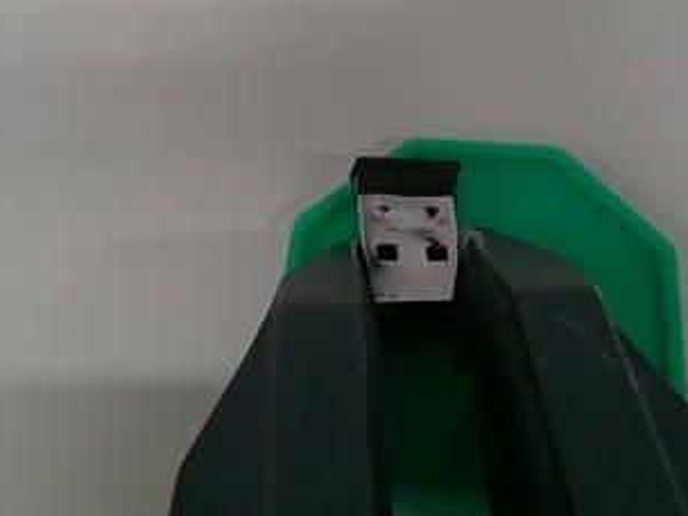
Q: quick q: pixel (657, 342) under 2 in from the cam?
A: No.
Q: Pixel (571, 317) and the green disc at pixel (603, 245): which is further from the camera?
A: The green disc at pixel (603, 245) is farther.
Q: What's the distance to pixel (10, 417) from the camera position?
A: About 118 mm.
